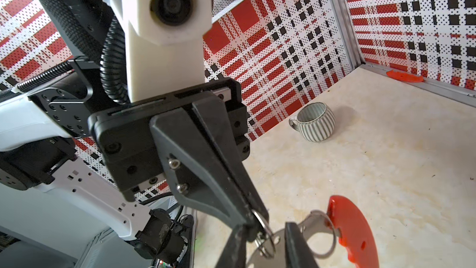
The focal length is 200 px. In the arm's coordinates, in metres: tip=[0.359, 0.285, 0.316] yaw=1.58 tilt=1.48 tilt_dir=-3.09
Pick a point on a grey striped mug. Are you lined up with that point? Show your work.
Grey striped mug: pixel (314, 123)
Going straight down, the gripper lands at: (262, 240)
Error right in the picture ≈ 0.041 m
Error up in the picture ≈ 0.384 m
Picture right, in the arm's axes = (cos(yaw), sin(yaw)) = (cos(1.58), sin(1.58)) = (-0.009, 1.000)
Picture up, in the arm's axes = (-sin(yaw), cos(yaw)) = (-1.000, -0.009)
Move = error right × picture right + error up × picture up = 0.041 × (-0.009, 1.000) + 0.384 × (-1.000, -0.009) = (-0.384, 0.038) m
New position = tip + move = (0.359, 0.285) + (-0.384, 0.038) = (-0.025, 0.323) m
Distance to move = √((-0.384)² + 0.038²) = 0.386 m
Lined up (within 0.02 m)? 0.386 ≥ 0.02, so no
